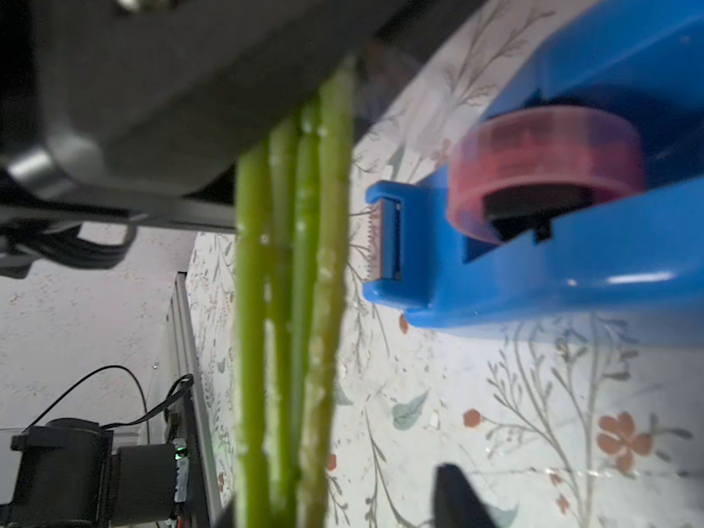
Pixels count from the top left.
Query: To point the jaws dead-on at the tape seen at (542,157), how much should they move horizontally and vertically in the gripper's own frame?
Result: right: 3.2 cm and up: 6.6 cm
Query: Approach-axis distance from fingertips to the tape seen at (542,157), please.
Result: 1.3 cm
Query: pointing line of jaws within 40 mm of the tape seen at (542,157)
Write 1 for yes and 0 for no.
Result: 0
